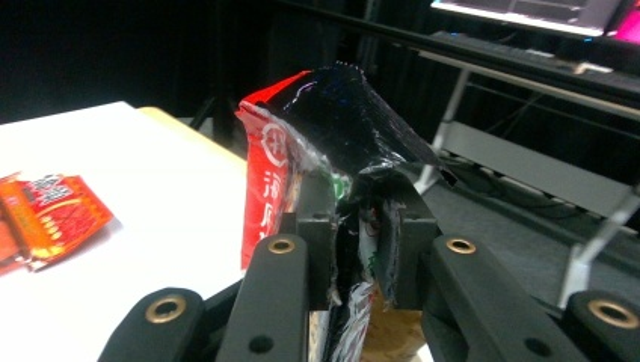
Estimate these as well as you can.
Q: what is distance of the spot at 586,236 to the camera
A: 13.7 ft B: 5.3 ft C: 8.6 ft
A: B
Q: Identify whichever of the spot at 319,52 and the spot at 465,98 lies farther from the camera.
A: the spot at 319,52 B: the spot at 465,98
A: B
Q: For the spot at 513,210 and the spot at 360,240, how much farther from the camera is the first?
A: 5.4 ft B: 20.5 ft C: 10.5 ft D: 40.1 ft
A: A
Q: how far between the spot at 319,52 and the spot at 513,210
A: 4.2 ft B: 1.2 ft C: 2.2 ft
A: A
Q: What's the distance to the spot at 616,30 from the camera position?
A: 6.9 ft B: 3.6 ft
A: B
